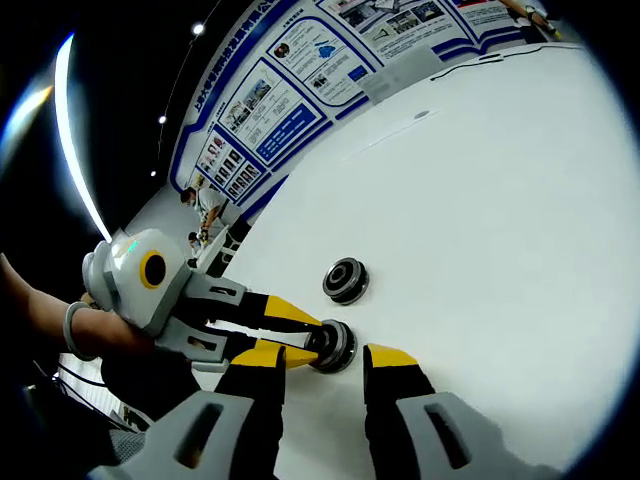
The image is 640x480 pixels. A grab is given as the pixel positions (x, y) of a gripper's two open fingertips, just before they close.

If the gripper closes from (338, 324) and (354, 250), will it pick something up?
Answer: No

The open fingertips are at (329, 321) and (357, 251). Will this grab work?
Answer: No

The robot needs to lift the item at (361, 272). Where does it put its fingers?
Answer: [[350, 253], [362, 312]]

